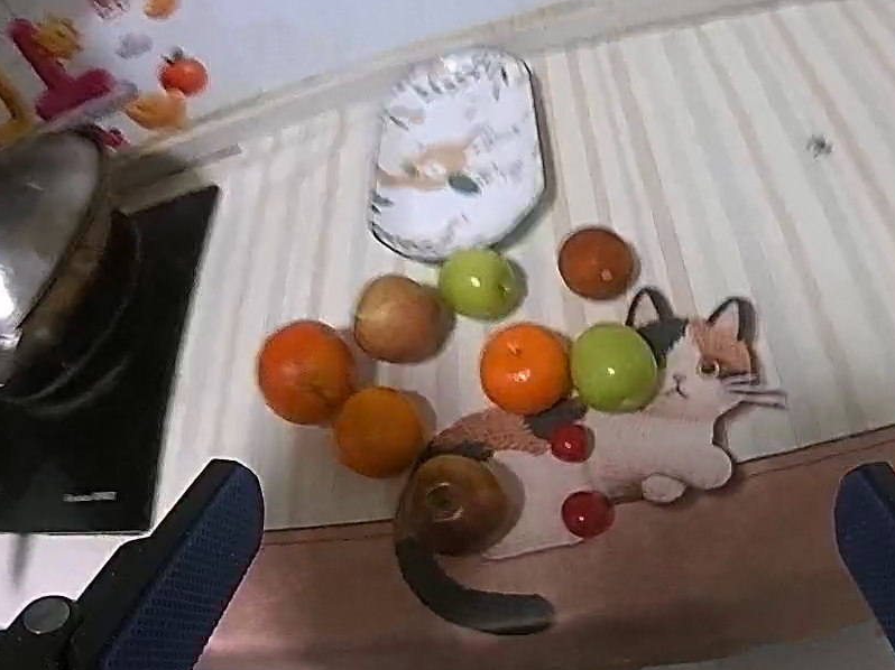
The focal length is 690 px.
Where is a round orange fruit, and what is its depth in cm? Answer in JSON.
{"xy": [524, 369], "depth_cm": 45.3}
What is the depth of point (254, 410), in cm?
52.8
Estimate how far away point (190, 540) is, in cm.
8.4
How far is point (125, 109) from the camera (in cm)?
69.6
